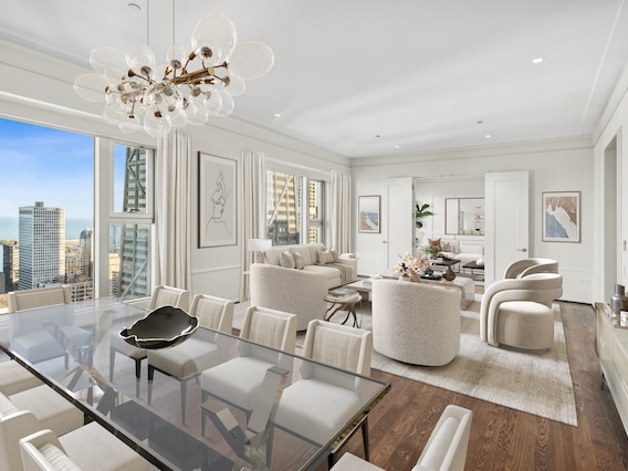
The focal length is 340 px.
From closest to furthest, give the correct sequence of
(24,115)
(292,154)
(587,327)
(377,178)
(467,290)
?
(24,115), (587,327), (467,290), (292,154), (377,178)

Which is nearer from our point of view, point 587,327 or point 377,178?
point 587,327

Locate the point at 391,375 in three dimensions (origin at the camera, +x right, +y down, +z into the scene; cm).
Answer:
(69, 124, 302)

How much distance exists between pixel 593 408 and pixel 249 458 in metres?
2.68

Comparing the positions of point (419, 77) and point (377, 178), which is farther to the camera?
point (377, 178)

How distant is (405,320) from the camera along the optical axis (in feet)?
10.2

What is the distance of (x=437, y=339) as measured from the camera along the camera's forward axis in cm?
303

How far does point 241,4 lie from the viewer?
8.18ft

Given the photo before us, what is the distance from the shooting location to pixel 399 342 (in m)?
3.17

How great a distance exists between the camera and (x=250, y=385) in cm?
154

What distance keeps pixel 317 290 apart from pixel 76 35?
3420mm

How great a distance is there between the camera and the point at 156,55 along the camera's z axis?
3353 mm

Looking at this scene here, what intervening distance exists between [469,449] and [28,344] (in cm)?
269

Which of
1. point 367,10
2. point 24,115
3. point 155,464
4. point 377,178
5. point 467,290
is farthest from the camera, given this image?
point 377,178

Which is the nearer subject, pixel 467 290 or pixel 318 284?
pixel 318 284

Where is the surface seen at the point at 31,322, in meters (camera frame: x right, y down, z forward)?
(-1.98, 0.61, 2.45)

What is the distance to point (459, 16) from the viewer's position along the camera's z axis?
8.38 ft

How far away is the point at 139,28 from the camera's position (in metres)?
2.87

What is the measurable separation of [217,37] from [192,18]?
134 cm

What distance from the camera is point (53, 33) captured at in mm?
3000

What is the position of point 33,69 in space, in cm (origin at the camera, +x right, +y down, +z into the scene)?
(-266, -158, 331)

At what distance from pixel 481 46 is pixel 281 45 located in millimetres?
1783

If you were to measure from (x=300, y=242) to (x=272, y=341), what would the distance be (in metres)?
5.54
